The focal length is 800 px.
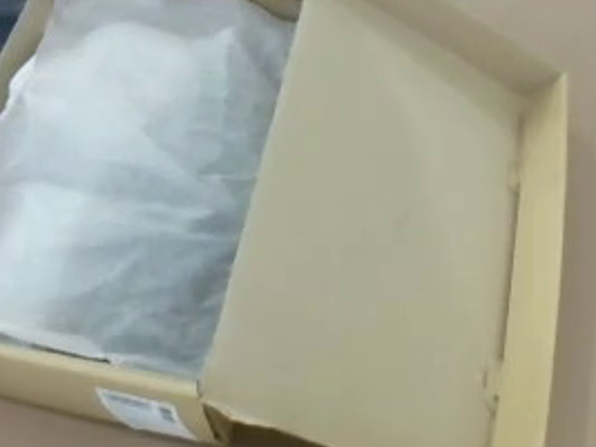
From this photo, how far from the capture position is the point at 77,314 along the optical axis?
1.624 feet

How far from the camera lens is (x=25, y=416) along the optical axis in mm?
548

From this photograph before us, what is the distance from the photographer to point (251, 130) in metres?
0.585

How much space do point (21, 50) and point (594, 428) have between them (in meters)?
0.507

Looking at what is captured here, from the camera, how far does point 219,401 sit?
43.2 centimetres

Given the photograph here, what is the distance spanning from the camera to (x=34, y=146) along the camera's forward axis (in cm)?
53.7

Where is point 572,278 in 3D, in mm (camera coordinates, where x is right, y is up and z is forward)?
(210, -39, 591)

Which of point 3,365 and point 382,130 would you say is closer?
point 3,365

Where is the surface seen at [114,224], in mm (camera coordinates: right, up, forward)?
(-121, 0, 527)

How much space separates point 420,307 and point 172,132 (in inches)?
8.23

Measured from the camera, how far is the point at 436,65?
596 mm

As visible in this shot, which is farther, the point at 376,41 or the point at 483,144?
the point at 483,144

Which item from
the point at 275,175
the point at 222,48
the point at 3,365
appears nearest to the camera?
the point at 3,365

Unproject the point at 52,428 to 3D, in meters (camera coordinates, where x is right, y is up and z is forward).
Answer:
(-0.175, -0.145, 0.544)

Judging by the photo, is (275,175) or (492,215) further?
(492,215)

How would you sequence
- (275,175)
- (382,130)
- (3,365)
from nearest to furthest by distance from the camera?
(3,365), (275,175), (382,130)

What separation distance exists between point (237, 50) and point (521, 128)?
0.797ft

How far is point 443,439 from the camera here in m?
0.513

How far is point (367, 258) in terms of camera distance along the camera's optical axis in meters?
0.518

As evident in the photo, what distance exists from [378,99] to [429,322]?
158 mm

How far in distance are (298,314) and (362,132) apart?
140 millimetres

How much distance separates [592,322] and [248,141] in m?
0.287

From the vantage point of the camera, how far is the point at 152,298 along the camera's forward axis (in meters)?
0.522
